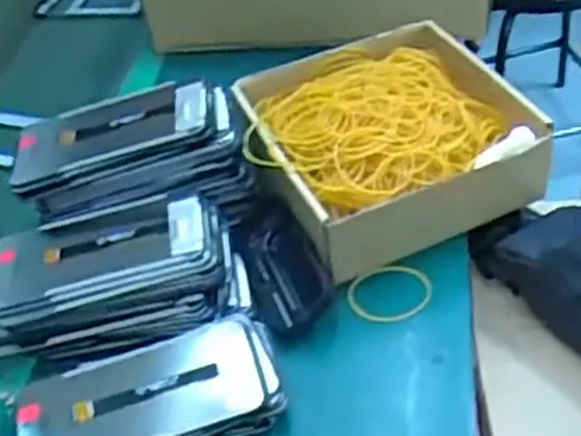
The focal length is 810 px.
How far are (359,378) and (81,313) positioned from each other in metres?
0.20

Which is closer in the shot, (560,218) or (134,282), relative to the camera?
(134,282)

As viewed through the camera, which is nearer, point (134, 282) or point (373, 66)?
point (134, 282)

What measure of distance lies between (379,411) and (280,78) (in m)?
0.30

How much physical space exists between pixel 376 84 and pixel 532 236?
16.9 cm

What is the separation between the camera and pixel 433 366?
1.802 feet

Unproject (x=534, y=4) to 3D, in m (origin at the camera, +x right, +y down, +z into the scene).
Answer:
(0.447, -0.391, 1.494)

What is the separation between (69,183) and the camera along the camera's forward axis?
0.60 m

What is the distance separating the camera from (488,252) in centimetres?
63.1

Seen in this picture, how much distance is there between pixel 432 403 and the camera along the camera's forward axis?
0.53 metres

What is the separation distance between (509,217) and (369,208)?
0.15 meters

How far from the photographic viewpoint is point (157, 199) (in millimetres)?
601

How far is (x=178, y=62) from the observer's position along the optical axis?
0.88 meters

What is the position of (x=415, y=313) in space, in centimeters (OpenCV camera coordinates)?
(9.0, 6.9, 58.4)

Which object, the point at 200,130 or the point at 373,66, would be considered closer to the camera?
the point at 200,130

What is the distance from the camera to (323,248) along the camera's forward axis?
0.57m

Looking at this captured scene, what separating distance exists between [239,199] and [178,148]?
6.1cm

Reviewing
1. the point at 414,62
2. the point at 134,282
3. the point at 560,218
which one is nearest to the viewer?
the point at 134,282

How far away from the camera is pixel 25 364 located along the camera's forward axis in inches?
22.49

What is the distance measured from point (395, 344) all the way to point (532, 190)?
6.87 inches

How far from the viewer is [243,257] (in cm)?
61.8

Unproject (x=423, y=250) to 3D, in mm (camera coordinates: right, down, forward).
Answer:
(101, 25, 617)

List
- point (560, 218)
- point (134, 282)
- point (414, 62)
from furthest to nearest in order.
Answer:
1. point (414, 62)
2. point (560, 218)
3. point (134, 282)
